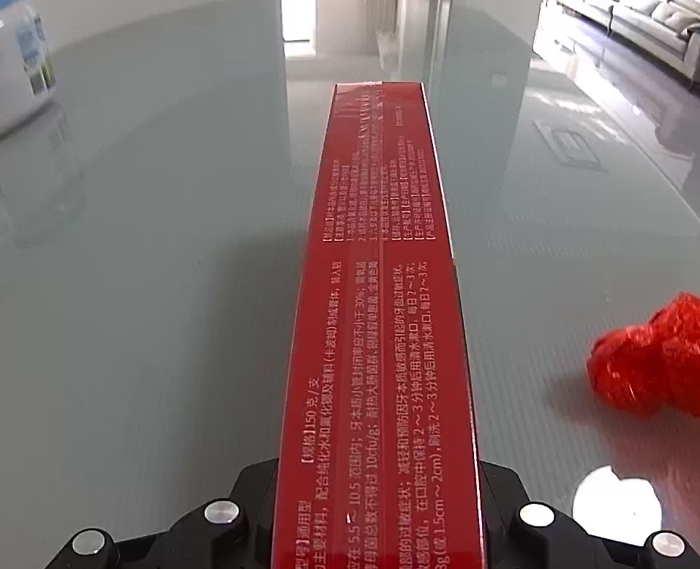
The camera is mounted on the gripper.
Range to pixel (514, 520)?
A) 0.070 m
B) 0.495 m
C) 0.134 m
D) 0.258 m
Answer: A)
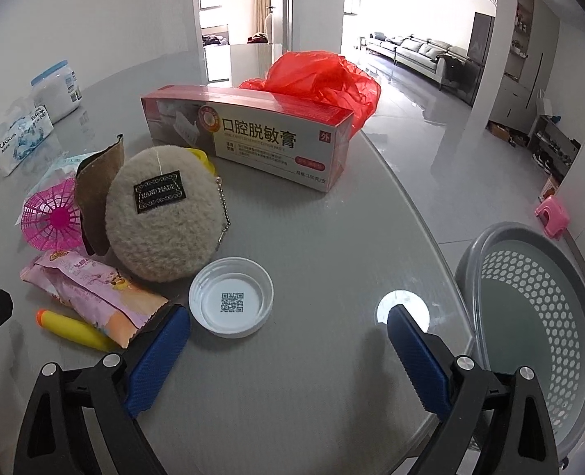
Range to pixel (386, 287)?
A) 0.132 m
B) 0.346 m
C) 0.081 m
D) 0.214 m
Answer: A)
